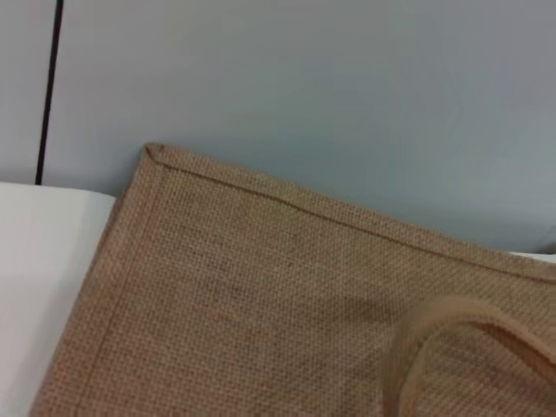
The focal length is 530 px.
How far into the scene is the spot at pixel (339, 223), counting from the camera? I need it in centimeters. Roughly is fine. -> 25 cm
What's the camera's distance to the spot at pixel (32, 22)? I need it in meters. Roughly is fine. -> 0.20 m
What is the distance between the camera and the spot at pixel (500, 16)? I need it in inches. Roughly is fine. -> 9 in
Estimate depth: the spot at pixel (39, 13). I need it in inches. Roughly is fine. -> 8 in
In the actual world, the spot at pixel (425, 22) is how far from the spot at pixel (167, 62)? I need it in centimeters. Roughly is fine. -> 11 cm
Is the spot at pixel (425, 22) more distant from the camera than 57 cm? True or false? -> false
